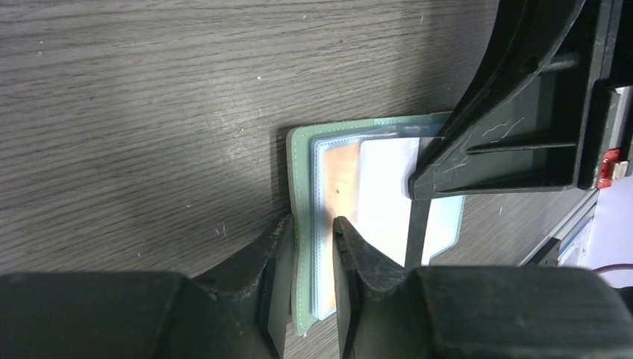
the card at (x=384, y=210) range from camera = 181 mm
point (x=419, y=218) distance to camera = 202 mm
closer: point (x=245, y=222) or point (x=479, y=182) = point (x=245, y=222)
point (x=300, y=235) depth from viewpoint = 155 mm
point (x=275, y=201) camera distance = 145 mm
range offset point (x=613, y=220) behind point (x=619, y=152) = 422 mm
